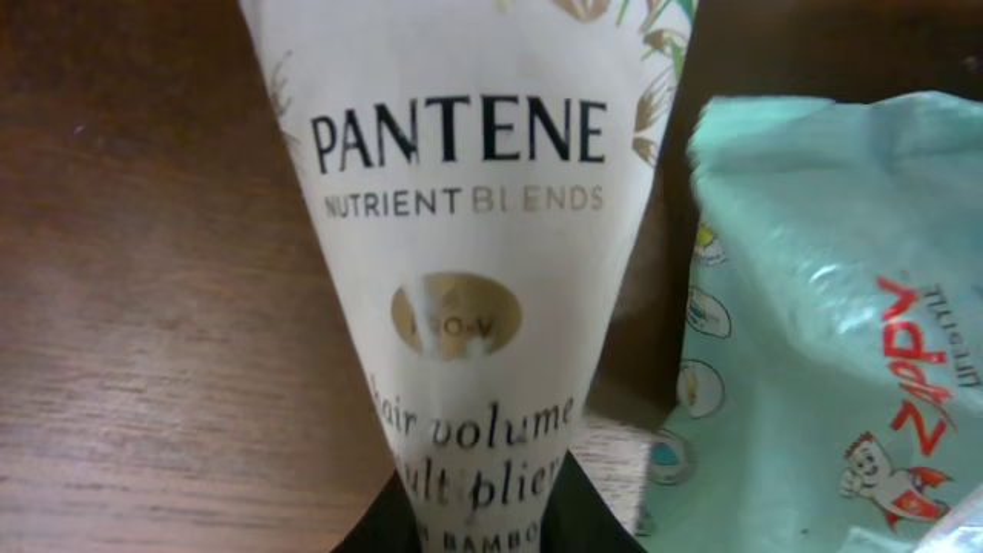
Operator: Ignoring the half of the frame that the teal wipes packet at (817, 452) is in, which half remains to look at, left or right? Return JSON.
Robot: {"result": "left"}
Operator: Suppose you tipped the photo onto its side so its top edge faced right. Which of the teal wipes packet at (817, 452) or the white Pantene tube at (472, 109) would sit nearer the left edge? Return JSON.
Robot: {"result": "the teal wipes packet"}
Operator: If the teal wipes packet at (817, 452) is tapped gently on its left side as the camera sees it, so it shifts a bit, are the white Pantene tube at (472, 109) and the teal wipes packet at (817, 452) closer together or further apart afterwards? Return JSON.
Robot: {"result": "further apart"}
